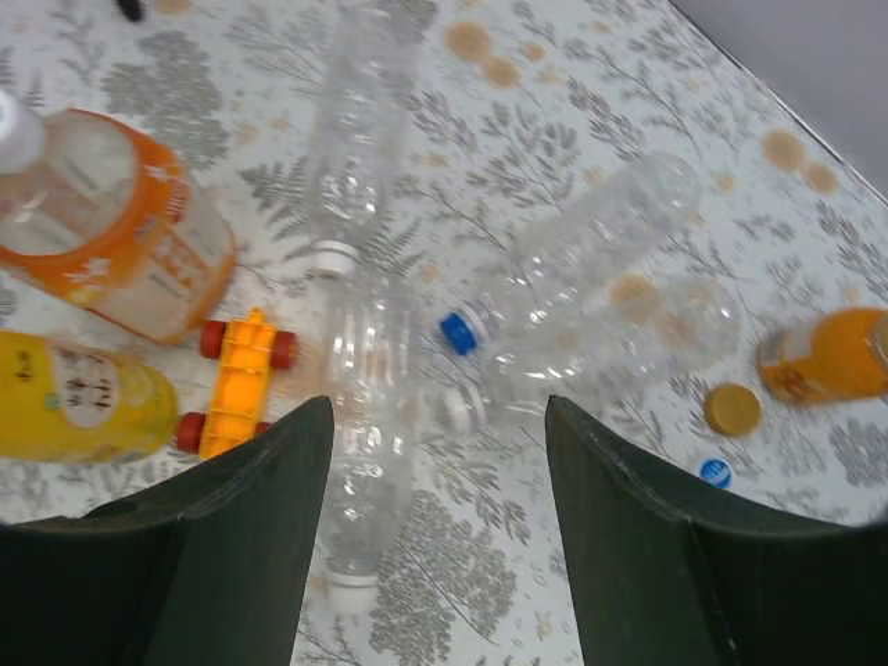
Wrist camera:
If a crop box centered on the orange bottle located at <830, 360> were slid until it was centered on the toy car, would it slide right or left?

Left.

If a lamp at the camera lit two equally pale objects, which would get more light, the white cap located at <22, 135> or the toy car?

The white cap.

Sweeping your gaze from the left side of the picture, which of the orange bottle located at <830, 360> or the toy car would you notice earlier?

The toy car.

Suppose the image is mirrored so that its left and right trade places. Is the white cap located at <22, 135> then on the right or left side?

Right.

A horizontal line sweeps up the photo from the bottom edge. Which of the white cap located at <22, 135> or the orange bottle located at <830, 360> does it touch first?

The orange bottle.

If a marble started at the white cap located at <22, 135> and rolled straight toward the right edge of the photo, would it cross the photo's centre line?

Yes.

